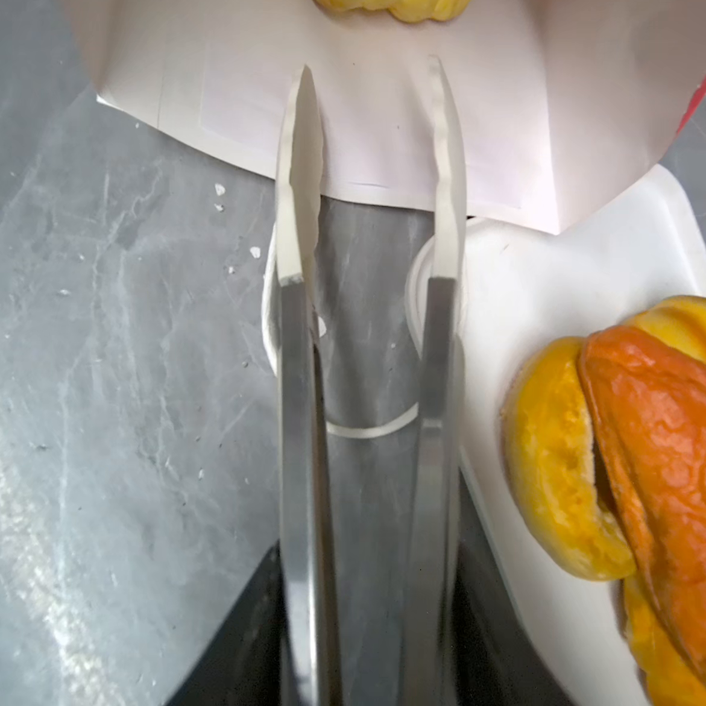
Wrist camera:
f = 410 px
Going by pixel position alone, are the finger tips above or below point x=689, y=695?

Above.

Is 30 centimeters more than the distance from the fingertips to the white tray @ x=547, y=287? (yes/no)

Yes.

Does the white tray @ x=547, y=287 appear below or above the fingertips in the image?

Above.

